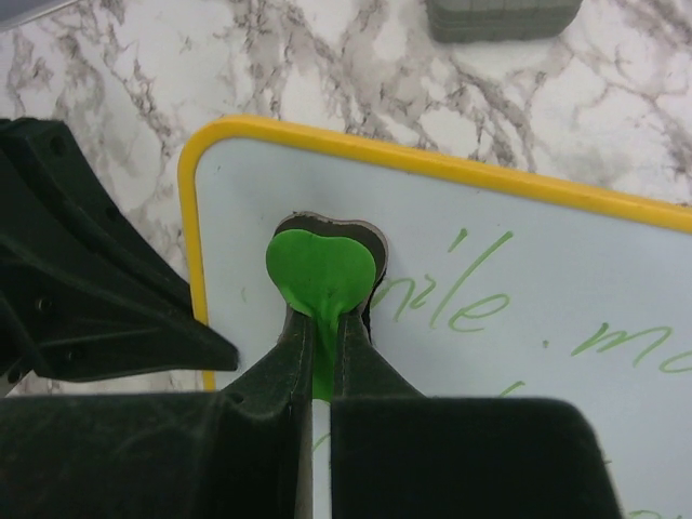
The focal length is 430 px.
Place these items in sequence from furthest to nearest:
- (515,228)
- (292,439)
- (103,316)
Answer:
(103,316)
(515,228)
(292,439)

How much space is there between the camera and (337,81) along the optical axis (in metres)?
0.370

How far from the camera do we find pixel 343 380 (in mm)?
86

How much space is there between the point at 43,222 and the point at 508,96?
13.73 inches

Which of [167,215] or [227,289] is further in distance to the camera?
[167,215]

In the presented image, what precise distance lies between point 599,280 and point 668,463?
4.09 inches

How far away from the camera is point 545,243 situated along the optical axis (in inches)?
5.25

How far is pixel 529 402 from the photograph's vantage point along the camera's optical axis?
0.110 ft

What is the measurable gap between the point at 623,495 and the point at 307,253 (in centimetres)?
19.0

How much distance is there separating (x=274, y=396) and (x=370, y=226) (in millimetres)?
73

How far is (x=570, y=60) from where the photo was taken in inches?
14.43

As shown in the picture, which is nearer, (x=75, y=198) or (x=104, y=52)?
(x=75, y=198)

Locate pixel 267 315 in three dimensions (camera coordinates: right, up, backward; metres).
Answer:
(-0.033, -0.022, -0.174)

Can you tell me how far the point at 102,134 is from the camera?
36.9 centimetres

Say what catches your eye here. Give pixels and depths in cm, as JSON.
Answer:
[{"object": "eraser", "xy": [321, 271], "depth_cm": 12.9}, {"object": "whiteboard", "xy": [519, 369], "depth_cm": 16.4}]

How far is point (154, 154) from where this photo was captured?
0.364 metres

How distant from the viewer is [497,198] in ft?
0.421

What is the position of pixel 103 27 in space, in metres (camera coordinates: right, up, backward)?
(-0.227, 0.217, -0.388)
